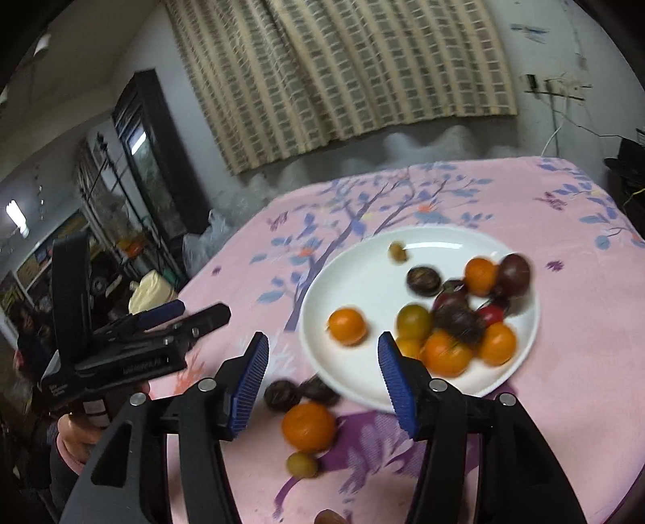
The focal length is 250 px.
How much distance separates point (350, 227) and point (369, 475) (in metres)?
0.395

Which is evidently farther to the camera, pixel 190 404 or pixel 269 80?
pixel 269 80

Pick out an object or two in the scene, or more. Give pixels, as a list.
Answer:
- wall (573, 48)
- socket strip (552, 87)
- dark glass-fronted cabinet (145, 161)

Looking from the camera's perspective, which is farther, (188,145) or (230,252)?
(188,145)

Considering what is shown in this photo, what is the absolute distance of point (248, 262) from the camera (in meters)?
0.497

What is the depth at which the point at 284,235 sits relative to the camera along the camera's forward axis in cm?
53.3

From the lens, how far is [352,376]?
0.711 feet

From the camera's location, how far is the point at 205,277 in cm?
51.3

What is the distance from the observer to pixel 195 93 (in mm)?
960

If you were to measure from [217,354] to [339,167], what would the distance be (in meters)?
1.025

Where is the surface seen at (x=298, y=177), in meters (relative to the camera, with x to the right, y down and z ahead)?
(-0.131, -0.502, 1.217)

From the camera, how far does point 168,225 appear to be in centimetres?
156.4

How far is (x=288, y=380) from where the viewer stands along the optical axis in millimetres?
232

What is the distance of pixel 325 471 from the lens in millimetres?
160

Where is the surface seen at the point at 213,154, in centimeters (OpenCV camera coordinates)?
(-68.2, -74.1, 130.1)

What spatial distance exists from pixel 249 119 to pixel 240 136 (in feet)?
0.319

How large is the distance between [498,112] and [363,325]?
0.927m

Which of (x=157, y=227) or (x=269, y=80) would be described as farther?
(x=157, y=227)
